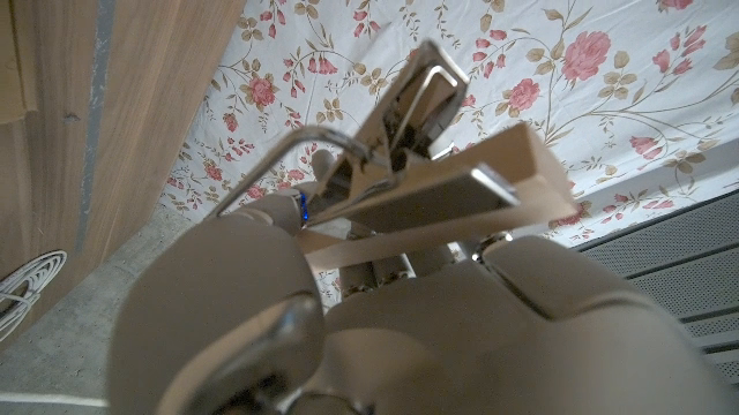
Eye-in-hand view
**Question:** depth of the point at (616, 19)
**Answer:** 37.2 cm

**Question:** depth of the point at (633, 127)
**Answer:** 44.2 cm

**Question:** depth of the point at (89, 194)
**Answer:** 43.1 cm

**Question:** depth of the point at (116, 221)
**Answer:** 61.6 cm

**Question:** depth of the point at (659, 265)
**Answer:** 105.0 cm

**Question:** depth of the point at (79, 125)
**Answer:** 31.0 cm

